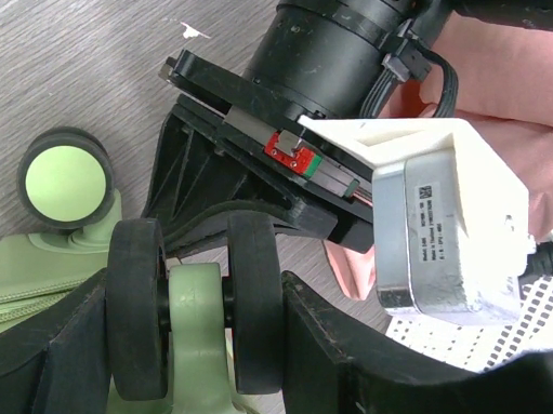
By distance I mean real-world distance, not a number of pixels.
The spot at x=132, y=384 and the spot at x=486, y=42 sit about 24 centimetres from each other.
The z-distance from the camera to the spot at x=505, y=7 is 15 centimetres.
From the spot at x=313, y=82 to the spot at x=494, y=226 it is 8 centimetres.
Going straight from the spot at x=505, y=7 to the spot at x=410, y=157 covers 6 centimetres.
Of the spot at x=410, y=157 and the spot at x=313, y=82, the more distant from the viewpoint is the spot at x=313, y=82.
